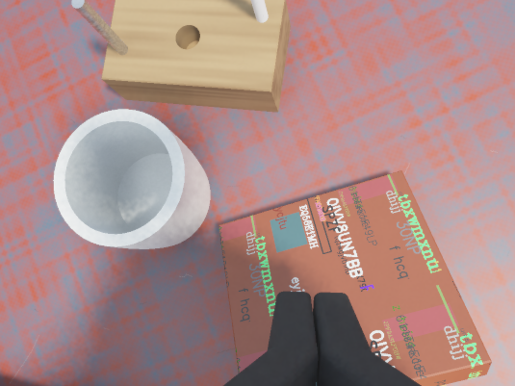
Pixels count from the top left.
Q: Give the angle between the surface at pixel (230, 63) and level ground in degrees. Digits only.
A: 0
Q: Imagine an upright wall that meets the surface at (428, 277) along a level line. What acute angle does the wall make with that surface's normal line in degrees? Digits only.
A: 28
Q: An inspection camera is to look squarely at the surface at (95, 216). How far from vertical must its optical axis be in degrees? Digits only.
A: 89
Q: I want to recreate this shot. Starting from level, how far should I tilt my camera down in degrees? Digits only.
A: 76
